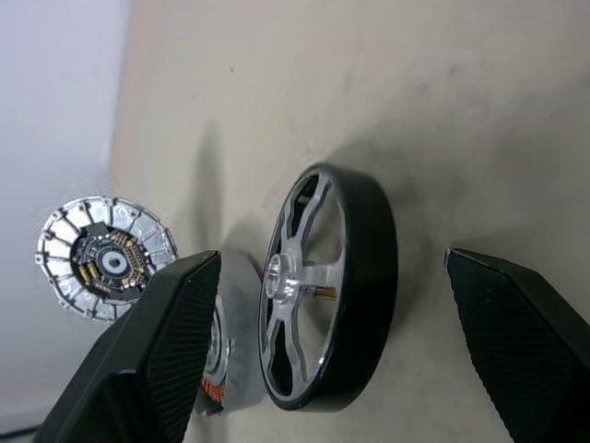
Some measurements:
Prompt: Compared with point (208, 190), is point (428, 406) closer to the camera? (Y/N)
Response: Y.

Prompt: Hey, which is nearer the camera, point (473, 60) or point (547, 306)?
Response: Point (547, 306).

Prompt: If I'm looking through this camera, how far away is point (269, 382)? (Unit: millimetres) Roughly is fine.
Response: 119 mm.

